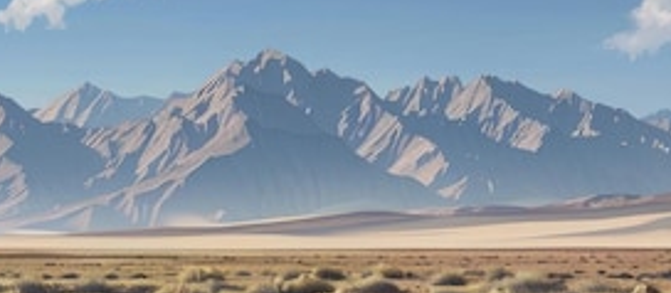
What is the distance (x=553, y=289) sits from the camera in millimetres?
53197

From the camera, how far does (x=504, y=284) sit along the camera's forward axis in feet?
184

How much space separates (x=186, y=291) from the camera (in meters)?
50.0

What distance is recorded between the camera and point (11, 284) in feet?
201

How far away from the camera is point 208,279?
62868 mm
